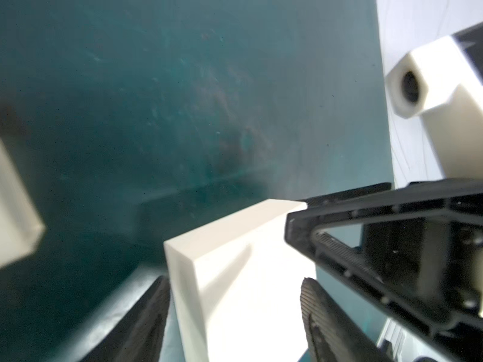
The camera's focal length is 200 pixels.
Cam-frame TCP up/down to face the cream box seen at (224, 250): up
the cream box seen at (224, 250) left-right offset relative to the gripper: 0.005 metres to the left
